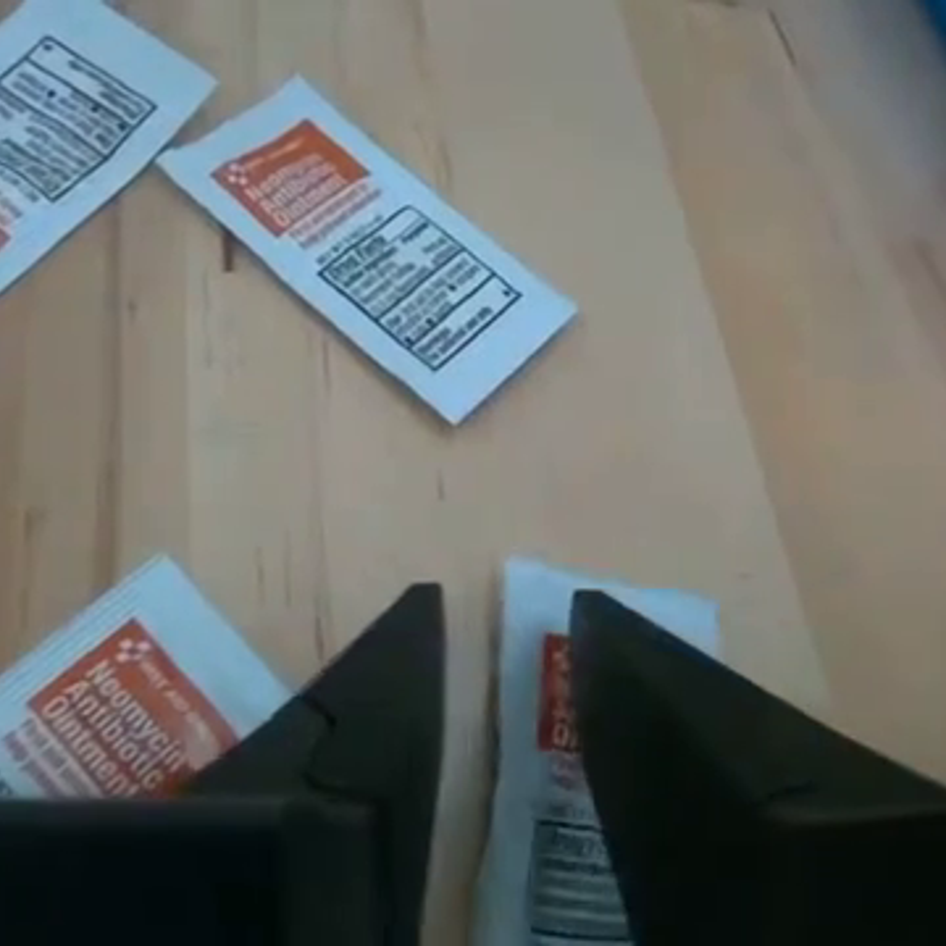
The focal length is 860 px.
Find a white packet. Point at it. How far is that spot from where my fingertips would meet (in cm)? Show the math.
Where the fingertips would meet: at (511, 618), depth: about 10.9 cm
White packet: at (411, 279), depth: about 13.4 cm
Forward = object depth - fingertip depth = 13.4 - 10.9 = 2.5 cm
Right of the fingertips: about -1.3 cm
Down from the fingertips: about -4.9 cm
Total distance = sqrt(forward^2 + right^2 + down^2) = sqrt(2.5^2 + (-1.3)^2 + (-4.9)^2) = 5.7 cm
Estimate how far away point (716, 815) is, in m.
0.07
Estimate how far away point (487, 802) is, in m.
0.11
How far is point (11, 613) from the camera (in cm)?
10.2
